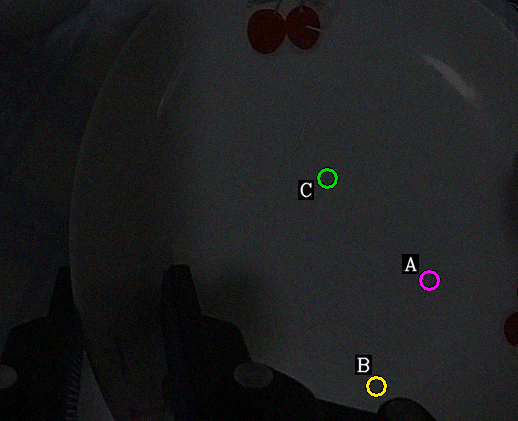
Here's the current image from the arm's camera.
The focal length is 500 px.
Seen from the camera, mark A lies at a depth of seven inches.
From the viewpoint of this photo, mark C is six inches away.
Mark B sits six inches from the camera.
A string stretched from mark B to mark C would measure three inches.
